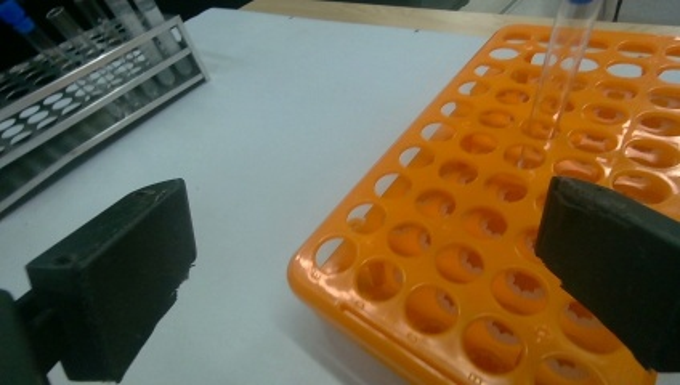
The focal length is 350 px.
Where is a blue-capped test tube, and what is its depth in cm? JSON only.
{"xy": [544, 111], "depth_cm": 17.1}
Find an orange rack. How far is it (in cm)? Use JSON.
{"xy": [416, 268], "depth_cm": 13.6}
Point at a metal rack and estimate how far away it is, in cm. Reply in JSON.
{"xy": [66, 106], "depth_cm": 31.5}
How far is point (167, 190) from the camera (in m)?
0.079
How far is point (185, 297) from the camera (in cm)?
20.8
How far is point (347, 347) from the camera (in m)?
0.169
